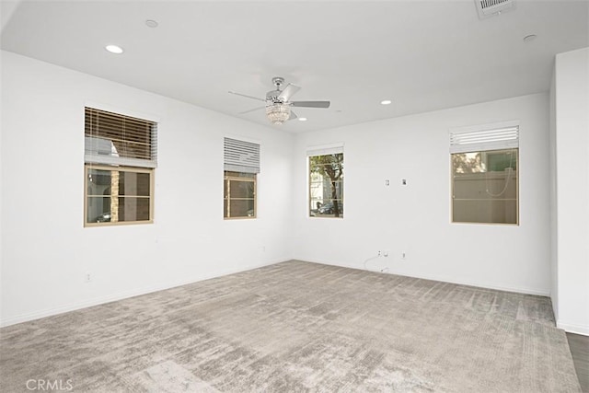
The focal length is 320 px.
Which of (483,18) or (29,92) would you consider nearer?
(483,18)

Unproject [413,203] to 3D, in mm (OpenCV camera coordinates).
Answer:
(2111, 130, 5641)

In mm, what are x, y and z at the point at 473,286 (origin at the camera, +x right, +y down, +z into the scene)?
(2784, 1403, 4953)

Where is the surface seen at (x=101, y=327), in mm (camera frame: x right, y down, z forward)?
(-1978, 1341, 3268)

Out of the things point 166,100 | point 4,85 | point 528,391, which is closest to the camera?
point 528,391

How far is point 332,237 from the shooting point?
6.67 m

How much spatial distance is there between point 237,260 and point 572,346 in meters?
4.68

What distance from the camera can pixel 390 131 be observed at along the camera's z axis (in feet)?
19.5

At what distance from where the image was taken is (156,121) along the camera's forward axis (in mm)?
4691

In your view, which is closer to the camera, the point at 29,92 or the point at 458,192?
the point at 29,92

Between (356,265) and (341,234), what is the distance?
687 millimetres

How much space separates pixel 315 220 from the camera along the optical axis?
6949 mm

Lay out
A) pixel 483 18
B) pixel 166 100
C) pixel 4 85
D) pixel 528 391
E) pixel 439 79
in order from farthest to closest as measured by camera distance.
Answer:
pixel 166 100
pixel 439 79
pixel 4 85
pixel 483 18
pixel 528 391

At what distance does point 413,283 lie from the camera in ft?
17.0

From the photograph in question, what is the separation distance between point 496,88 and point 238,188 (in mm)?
4432

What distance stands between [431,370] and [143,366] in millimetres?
2235

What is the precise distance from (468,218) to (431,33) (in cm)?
329

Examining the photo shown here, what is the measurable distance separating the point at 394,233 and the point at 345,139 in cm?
211

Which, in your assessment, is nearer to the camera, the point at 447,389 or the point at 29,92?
the point at 447,389

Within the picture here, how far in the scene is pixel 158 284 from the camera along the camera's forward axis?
15.4 ft

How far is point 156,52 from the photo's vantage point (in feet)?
10.9

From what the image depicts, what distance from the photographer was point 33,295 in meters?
3.49

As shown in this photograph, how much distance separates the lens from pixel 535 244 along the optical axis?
458 centimetres
